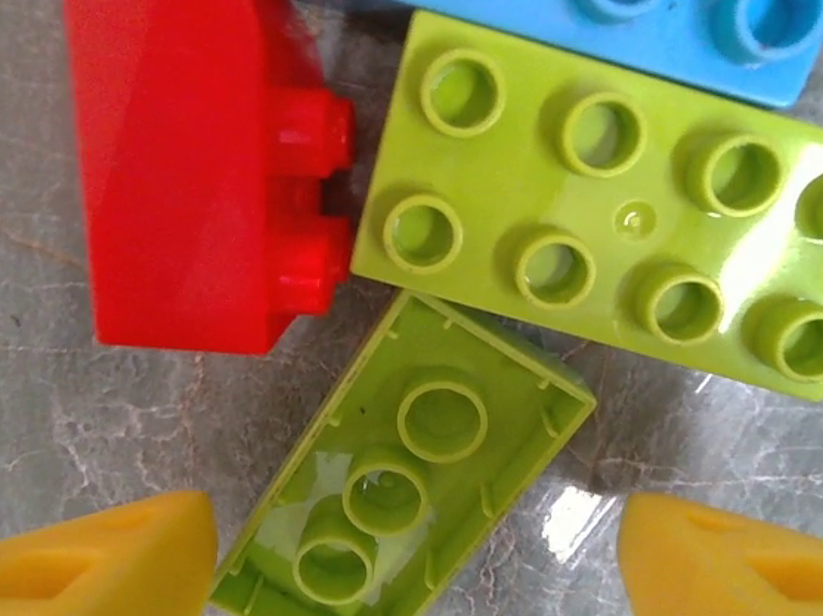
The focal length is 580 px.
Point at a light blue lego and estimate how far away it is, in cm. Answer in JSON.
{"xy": [732, 21], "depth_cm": 6.0}
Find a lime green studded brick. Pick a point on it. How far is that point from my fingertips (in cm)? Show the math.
Where the fingertips would meet: pixel (415, 517), depth: about 9.4 cm
Lime green studded brick: pixel (560, 191), depth: about 6.8 cm
Ahead = object depth - fingertip depth = 6.8 - 9.4 = -2.6 cm
Right of the fingertips: about 1.7 cm
Down from the fingertips: about -4.8 cm
Total distance = sqrt(ahead^2 + right^2 + down^2) = sqrt((-2.6)^2 + 1.7^2 + (-4.8)^2) = 5.7 cm
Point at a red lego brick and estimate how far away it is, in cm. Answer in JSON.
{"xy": [213, 130], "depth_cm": 5.7}
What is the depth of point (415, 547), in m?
0.096
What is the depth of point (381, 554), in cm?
9.6
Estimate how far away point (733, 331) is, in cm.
7.2
